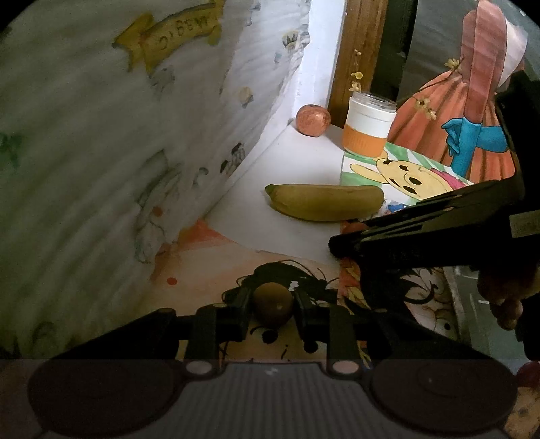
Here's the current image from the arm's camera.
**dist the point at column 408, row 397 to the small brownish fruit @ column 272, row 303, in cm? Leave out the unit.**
10.5

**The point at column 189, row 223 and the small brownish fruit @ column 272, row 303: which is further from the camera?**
point at column 189, row 223

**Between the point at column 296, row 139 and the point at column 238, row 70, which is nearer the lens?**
point at column 238, row 70

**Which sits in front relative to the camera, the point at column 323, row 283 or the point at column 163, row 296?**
point at column 163, row 296

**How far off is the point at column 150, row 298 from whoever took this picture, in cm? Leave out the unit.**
15.0

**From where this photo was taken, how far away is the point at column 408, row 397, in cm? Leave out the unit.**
4.2

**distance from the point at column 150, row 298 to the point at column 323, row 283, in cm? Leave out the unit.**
13.0

